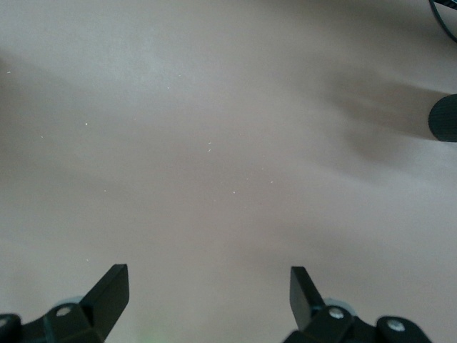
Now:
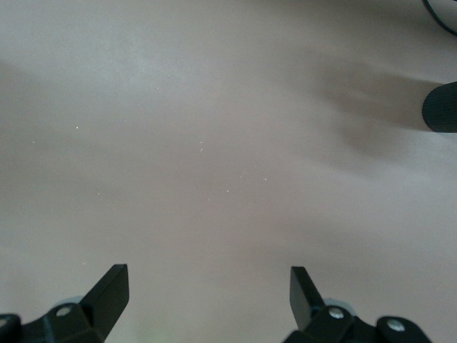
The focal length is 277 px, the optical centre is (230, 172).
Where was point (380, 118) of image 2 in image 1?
[386, 125]
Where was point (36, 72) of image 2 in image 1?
[47, 68]
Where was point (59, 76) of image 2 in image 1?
[70, 72]
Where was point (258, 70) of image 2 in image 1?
[269, 74]
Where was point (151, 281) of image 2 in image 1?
[153, 280]
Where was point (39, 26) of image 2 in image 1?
[53, 22]
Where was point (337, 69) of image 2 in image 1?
[346, 76]
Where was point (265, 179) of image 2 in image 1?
[271, 182]
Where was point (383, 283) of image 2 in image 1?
[385, 289]
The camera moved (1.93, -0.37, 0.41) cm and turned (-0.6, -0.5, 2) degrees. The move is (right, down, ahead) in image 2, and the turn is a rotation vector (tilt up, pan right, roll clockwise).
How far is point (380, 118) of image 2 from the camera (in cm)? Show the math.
Same point in image 1: (386, 125)
Lens distortion: small
Corrected for the turn = (386, 125) rotated by (0.6, 0.5, -2) degrees = (388, 116)
Shift in x = 388 - 380 = 8 px, too small to triangulate
Depth by eye ≈ 56.2 cm
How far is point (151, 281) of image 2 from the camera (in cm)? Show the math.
Same point in image 1: (153, 280)
Lens distortion: small
Corrected for the turn = (153, 280) rotated by (0.6, 0.5, -2) degrees = (160, 279)
Shift in x = 160 - 151 = 9 px, too small to triangulate
Depth by eye ≈ 62.8 cm
